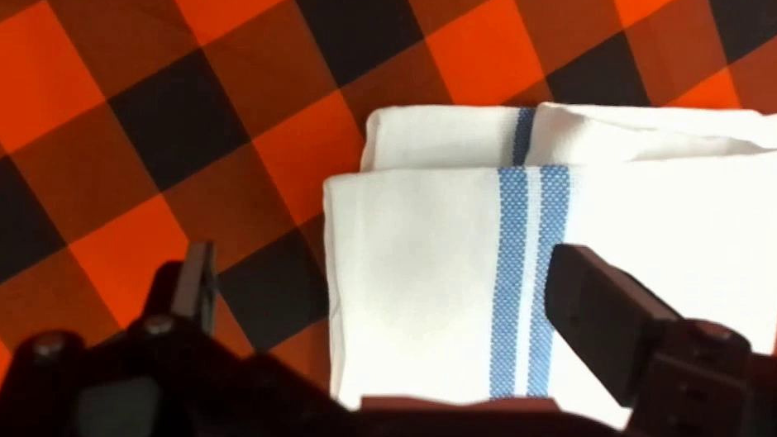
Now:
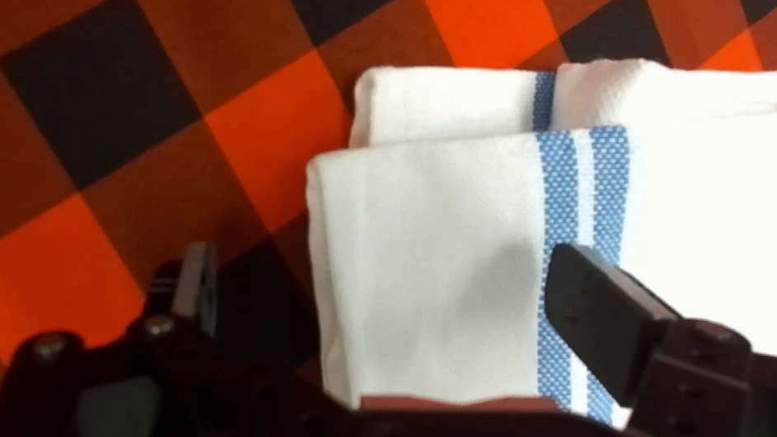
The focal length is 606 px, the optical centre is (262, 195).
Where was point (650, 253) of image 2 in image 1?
hidden
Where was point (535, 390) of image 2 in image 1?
[488, 355]
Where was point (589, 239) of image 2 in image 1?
[534, 248]
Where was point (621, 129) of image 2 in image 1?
[564, 168]
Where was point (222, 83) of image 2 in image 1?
[266, 116]
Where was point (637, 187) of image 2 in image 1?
[577, 212]
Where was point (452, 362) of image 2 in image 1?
[424, 331]
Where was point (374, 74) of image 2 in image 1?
[381, 113]
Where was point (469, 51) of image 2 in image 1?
[465, 90]
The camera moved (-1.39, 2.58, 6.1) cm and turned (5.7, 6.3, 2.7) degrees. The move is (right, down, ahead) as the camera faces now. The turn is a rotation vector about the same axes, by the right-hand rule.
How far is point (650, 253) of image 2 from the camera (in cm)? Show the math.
In image 1: hidden, so can't triangulate
Depth ≈ 17.5 cm
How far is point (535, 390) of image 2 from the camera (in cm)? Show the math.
In image 1: (488, 355)
Lens distortion: small
With the camera's turn undone = (488, 355) rotated by (-5.7, -6.3, -2.7) degrees = (429, 405)
Disparity in x = 429 − 535 = -106 px
Pixels from centre = 429 − 262 = 167 px
Depth = (focal length × move right − pixels from centre × move ahead) / disparity = (606 × (-1.39) − 167 × 6.1) / (-106) = (-842.34 − 1018.7) / (-106) = -1861.04 / (-106) = 17.6 cm
